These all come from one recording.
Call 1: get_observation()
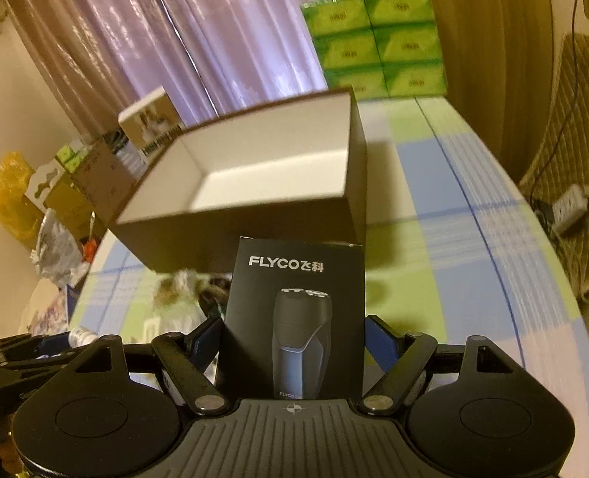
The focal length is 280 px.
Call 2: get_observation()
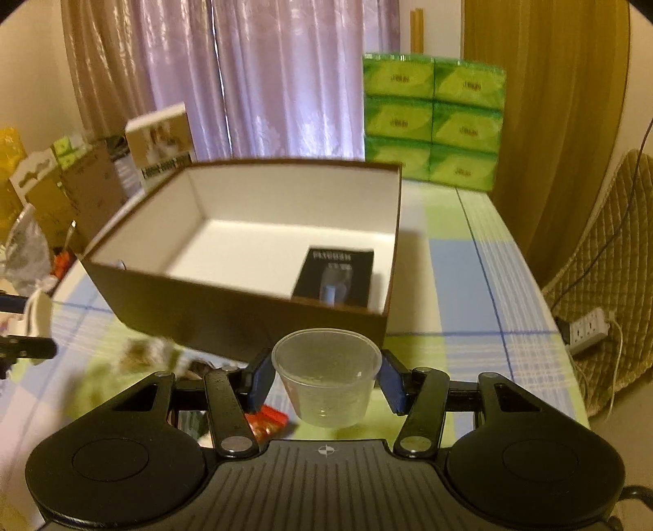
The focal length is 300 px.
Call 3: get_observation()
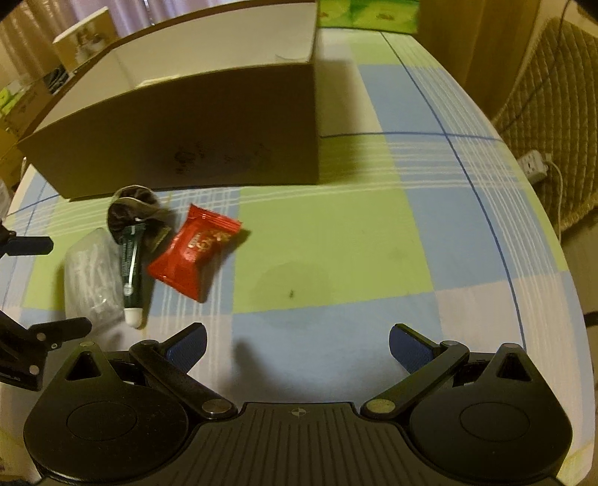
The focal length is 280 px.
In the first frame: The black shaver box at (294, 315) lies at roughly 116 mm from the camera.
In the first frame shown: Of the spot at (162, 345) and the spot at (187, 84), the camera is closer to the spot at (162, 345).
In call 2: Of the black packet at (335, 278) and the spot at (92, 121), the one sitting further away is the spot at (92, 121).
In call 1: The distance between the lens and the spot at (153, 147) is 625 mm.
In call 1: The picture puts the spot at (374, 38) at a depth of 473 mm.
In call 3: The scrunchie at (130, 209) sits 203 mm from the camera.
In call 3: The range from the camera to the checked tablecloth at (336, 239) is 221 mm.
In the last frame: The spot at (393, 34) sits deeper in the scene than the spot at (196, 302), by 200 mm.
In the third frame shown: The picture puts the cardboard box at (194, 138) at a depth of 202 mm.
